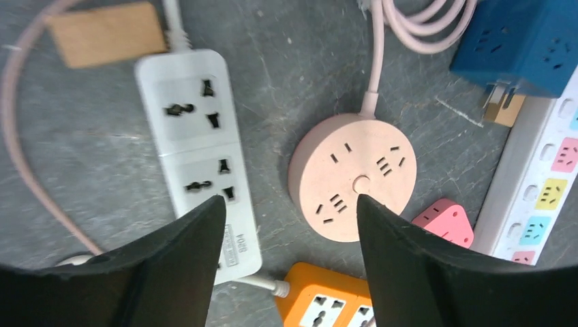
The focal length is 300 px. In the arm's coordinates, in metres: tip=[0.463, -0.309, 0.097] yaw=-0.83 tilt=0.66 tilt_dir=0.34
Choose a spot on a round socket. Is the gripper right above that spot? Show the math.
Round socket: at (354, 156)
Where the gripper would land: (259, 159)
Gap right in the image ≈ 0.065 m
Gap up in the image ≈ 0.004 m
Image right, in the arm's axes = (cos(yaw), sin(yaw)) = (cos(-0.83), sin(-0.83)) = (0.675, -0.738)
Image up, in the arm's axes = (-sin(yaw), cos(yaw)) = (0.738, 0.675)
Move = gap right * image right + gap up * image up = 0.065 * (0.675, -0.738) + 0.004 * (0.738, 0.675) = (0.047, -0.045) m
New position = tip + move = (0.463, -0.309) + (0.047, -0.045) = (0.510, -0.354) m
Distance to move = sqrt(0.047^2 + (-0.045)^2) = 0.065 m
Lined up (within 0.02 m)? 0.065 >= 0.02, so no
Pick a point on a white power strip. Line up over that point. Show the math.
White power strip: at (183, 76)
Where the gripper would land: (259, 159)
Gap right in the image ≈ -0.047 m
Gap up in the image ≈ 0.061 m
Image right, in the arm's axes = (cos(yaw), sin(yaw)) = (cos(-0.83), sin(-0.83)) = (0.675, -0.738)
Image up, in the arm's axes = (-sin(yaw), cos(yaw)) = (0.738, 0.675)
Move = gap right * image right + gap up * image up = -0.047 * (0.675, -0.738) + 0.061 * (0.738, 0.675) = (0.013, 0.076) m
New position = tip + move = (0.463, -0.309) + (0.013, 0.076) = (0.476, -0.233) m
Distance to move = sqrt(0.013^2 + 0.076^2) = 0.077 m
Lined up before the move (within 0.02 m)? 0.077 >= 0.02, so no
